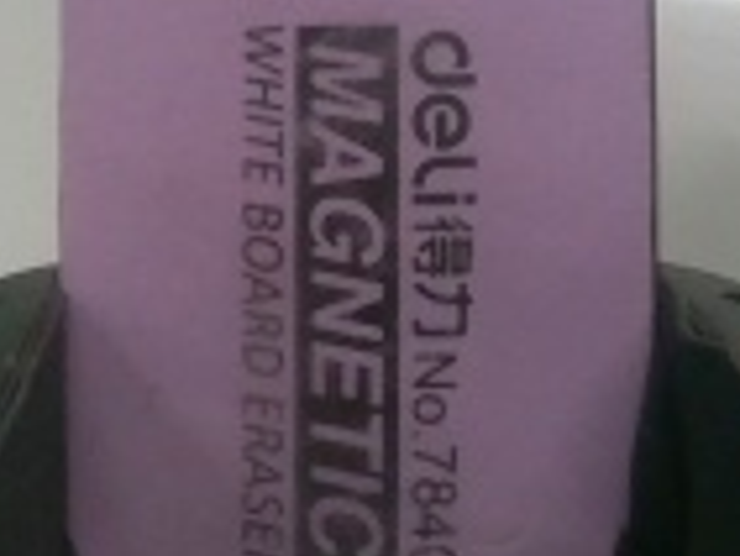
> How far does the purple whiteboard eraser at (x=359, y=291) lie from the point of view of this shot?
3.4 inches
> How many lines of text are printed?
There are three lines of printed text.
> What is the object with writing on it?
It is a magnetic whiteboard eraser.
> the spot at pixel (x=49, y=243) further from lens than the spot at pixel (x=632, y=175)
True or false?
true
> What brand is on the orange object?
The object is purple, not orange, and its brand is deli.
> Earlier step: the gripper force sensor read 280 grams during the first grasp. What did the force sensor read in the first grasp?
It read 280 grams.
